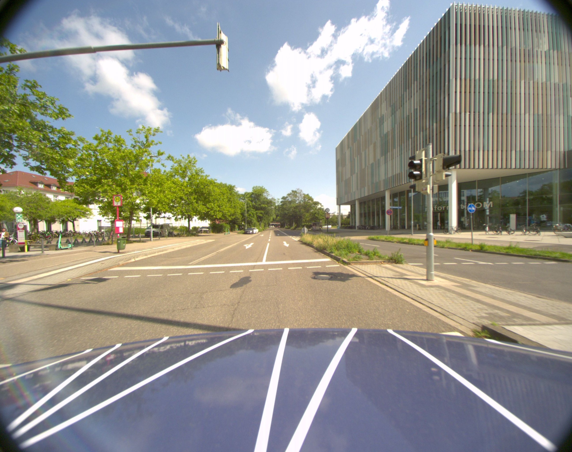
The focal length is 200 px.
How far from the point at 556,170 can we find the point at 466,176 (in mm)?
9604

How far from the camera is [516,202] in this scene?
28.7m

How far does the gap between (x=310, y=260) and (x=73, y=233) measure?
4192 cm

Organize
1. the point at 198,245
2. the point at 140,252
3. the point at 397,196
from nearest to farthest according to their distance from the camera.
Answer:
the point at 140,252, the point at 198,245, the point at 397,196

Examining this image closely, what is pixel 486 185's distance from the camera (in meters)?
35.7

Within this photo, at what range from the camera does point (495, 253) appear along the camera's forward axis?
10.8 meters

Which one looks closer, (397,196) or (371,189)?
(371,189)

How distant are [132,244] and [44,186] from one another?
6173 cm

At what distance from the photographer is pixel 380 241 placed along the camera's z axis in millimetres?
20041

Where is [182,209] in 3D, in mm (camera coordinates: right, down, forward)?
(-14576, -2644, 27959)

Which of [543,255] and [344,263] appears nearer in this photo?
[344,263]

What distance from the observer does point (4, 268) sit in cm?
806

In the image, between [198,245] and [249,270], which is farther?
[198,245]

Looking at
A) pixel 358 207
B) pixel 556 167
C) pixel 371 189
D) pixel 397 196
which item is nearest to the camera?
pixel 556 167

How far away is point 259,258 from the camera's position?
420 inches

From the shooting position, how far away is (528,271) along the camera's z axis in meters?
7.18

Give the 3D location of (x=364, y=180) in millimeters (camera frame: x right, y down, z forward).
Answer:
(18601, -11464, 48631)

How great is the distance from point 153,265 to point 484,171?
36.6 metres

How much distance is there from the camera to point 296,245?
655 inches

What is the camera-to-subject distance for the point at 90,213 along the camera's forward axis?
1301 inches

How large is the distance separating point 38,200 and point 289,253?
31.4m

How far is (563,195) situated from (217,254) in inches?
1653

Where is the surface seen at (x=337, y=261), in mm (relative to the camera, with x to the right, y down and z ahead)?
(2127, 1411, 8459)
